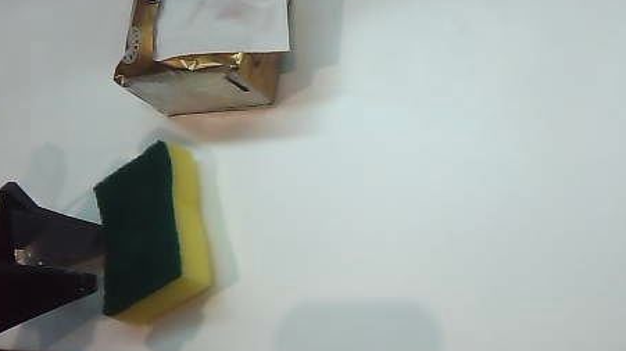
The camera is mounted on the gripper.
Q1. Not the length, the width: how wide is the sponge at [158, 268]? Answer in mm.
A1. I'd estimate 69 millimeters.

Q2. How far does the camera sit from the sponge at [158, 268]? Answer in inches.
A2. 15.6 inches or so.

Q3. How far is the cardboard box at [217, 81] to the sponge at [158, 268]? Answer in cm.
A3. I get 12.4 centimeters.

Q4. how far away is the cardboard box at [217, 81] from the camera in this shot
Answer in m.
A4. It's about 0.402 meters away.

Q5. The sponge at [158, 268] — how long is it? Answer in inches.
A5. It measures roughly 4.4 inches.

